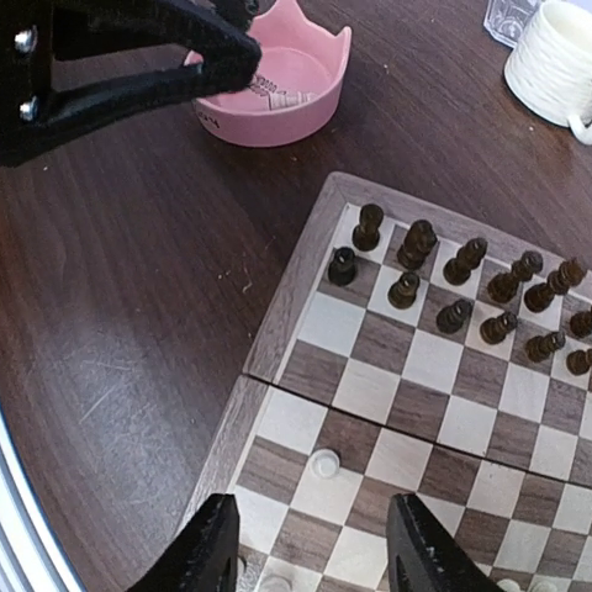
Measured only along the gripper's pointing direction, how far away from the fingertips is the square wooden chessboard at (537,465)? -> 8 centimetres.
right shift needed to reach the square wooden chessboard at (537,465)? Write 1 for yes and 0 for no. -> 1
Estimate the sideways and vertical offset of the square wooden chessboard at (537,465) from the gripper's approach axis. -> Right by 13 centimetres / down by 9 centimetres.
